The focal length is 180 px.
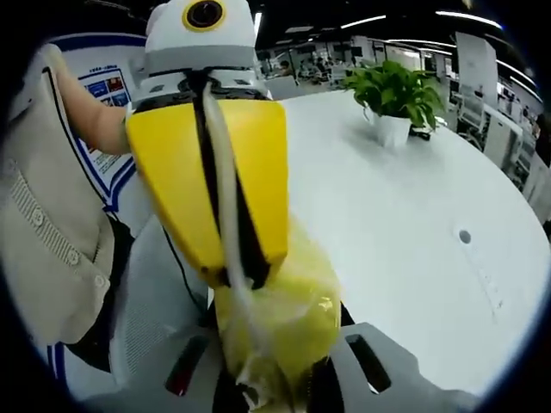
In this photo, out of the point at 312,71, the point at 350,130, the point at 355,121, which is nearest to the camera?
the point at 350,130

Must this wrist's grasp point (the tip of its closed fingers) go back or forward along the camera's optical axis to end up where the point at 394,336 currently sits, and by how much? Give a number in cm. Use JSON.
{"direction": "forward", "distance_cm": 6.2}

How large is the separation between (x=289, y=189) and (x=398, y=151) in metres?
0.44

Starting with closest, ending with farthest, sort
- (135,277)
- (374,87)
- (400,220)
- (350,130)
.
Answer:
1. (135,277)
2. (400,220)
3. (374,87)
4. (350,130)

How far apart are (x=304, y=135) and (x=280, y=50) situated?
18.372 feet

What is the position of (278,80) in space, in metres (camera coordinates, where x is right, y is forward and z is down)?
(0.025, 2.337, -1.897)

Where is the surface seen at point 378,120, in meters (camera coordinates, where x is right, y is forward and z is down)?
(0.366, 0.532, -0.302)

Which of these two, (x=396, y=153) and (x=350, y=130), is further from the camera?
(x=350, y=130)

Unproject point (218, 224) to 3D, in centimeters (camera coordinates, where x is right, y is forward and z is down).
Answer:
(-1.6, 4.8, 0.6)

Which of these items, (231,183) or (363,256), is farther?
(363,256)

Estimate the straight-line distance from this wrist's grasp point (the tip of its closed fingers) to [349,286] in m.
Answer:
0.22

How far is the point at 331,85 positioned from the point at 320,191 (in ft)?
19.11

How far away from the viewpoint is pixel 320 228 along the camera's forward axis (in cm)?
40.0

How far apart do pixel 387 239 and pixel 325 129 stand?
0.64 metres

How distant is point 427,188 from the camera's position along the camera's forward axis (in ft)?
1.28

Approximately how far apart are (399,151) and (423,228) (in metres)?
0.35

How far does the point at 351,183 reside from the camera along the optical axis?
48.1 cm

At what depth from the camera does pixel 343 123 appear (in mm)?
823

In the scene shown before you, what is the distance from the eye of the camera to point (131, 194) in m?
1.27

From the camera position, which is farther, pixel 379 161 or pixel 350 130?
pixel 350 130

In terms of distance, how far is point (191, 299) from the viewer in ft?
1.02

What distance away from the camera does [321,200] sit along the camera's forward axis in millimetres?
464

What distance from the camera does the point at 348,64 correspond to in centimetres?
403.5

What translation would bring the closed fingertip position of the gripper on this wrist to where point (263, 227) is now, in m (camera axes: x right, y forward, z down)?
(-0.015, -0.077, -0.049)

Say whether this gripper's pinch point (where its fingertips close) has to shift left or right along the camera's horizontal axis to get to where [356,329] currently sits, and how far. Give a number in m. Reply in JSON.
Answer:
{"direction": "right", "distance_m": 0.021}

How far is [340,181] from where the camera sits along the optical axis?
0.50 m

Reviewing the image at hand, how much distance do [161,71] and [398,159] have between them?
0.66 meters
